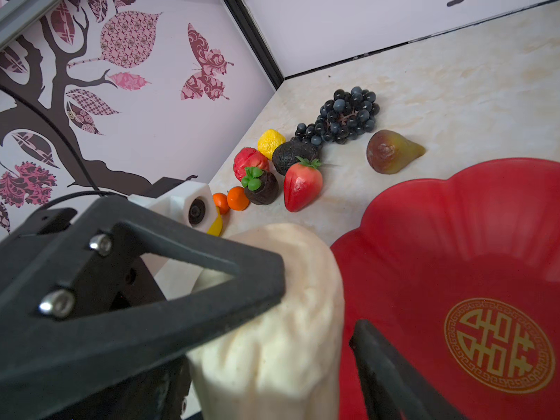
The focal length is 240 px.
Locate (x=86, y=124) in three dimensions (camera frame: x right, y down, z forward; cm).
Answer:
(-41.1, -16.9, 47.2)

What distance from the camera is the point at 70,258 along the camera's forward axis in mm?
68

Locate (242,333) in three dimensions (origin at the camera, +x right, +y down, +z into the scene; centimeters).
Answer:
(-1.1, 3.3, 6.9)

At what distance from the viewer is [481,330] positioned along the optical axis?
0.199 meters

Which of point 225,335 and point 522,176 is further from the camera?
point 522,176

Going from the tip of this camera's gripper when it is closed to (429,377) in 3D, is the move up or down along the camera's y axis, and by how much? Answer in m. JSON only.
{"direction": "down", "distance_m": 0.077}

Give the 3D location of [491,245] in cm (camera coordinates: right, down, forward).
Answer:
(18.7, 2.9, 22.0)

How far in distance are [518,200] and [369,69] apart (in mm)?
389

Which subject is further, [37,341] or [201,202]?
[201,202]

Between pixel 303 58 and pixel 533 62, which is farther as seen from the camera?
pixel 303 58

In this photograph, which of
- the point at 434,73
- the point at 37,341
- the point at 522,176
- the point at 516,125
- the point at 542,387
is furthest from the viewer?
the point at 434,73

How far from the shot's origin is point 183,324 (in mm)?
60

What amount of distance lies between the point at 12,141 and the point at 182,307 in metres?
0.601

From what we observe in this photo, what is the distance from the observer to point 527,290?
197 mm

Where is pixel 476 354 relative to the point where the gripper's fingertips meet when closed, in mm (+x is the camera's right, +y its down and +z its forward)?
(155, 56, 96)

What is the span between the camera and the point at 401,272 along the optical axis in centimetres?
24.6

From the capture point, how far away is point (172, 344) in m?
0.060

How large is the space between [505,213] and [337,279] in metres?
0.214

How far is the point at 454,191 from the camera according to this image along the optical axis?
227mm

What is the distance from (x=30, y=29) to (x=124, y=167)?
269mm

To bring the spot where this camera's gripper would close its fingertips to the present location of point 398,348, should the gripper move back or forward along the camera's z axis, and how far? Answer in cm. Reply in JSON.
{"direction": "forward", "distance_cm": 12.4}

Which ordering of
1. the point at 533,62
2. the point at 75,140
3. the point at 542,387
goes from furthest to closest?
1. the point at 75,140
2. the point at 533,62
3. the point at 542,387

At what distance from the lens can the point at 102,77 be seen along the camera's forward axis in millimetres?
472

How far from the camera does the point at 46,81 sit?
419mm

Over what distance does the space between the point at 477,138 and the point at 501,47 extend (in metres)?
0.161

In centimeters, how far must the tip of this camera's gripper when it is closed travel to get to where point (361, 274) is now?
17.4

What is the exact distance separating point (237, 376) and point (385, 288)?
0.703 ft
